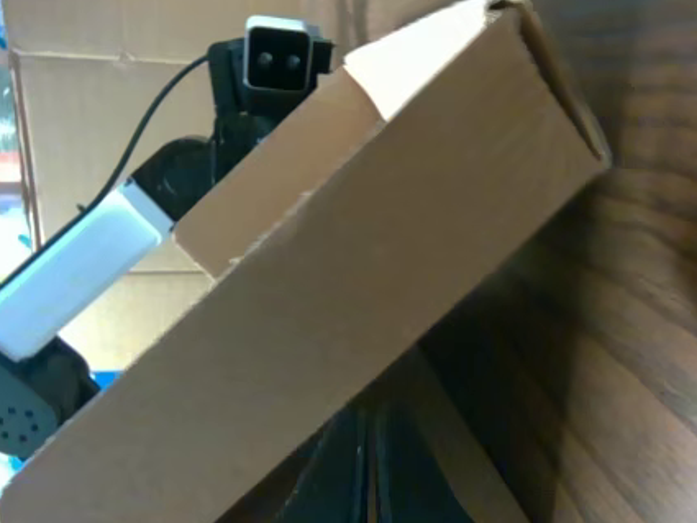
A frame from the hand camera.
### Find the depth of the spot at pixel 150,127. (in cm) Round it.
The depth is 90cm.

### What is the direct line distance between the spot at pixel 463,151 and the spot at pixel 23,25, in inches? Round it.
Estimated: 39in.

